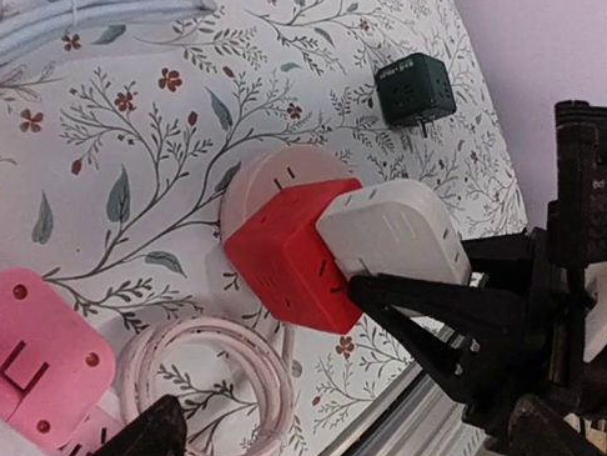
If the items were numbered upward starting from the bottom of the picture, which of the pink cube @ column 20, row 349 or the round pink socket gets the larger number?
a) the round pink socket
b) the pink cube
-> a) the round pink socket
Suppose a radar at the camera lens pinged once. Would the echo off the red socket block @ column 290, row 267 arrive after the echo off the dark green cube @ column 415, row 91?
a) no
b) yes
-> a) no
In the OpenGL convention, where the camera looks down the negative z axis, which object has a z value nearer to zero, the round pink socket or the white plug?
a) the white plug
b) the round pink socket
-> a) the white plug
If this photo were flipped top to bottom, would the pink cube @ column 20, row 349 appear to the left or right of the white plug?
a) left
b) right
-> a) left
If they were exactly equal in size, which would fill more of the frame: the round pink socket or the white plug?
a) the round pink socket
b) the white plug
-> b) the white plug
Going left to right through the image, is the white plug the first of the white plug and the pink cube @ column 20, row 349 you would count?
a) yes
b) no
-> b) no
